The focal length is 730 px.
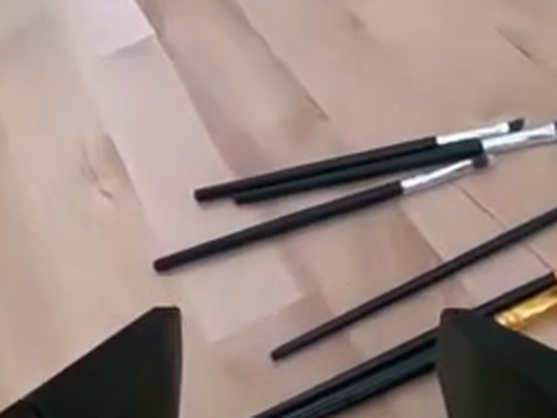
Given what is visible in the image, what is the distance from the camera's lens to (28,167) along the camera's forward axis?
0.347 meters

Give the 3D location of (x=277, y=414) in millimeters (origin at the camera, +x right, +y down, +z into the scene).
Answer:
(-1, 70, 246)

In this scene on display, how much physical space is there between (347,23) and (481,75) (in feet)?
0.252

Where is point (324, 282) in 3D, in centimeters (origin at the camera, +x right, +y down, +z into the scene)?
(1.7, 2.8, 27.9)

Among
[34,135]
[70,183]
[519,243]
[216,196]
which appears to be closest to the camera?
[519,243]

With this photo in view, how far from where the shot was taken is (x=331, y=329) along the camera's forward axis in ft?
0.864

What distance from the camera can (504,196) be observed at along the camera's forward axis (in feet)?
0.947

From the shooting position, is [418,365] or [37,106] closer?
[418,365]

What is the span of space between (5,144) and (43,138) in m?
0.020

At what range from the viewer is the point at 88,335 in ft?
0.922

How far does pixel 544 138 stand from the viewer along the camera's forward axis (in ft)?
0.987

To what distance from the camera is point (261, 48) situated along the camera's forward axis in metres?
0.370

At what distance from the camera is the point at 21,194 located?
0.336 metres

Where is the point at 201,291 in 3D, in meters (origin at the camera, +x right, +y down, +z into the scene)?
(-0.031, 0.032, 0.285)

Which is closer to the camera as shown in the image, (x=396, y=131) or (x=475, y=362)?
(x=475, y=362)

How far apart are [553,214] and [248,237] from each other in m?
0.117

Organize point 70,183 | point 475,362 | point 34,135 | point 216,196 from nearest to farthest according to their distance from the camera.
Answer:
point 475,362
point 216,196
point 70,183
point 34,135

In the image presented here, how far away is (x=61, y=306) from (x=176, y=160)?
8.4 cm

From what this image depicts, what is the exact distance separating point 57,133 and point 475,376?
0.996ft

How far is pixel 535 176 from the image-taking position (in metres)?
0.292

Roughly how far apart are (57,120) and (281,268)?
0.154 meters

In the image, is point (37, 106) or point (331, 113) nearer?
point (331, 113)

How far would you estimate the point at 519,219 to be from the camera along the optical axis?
281mm
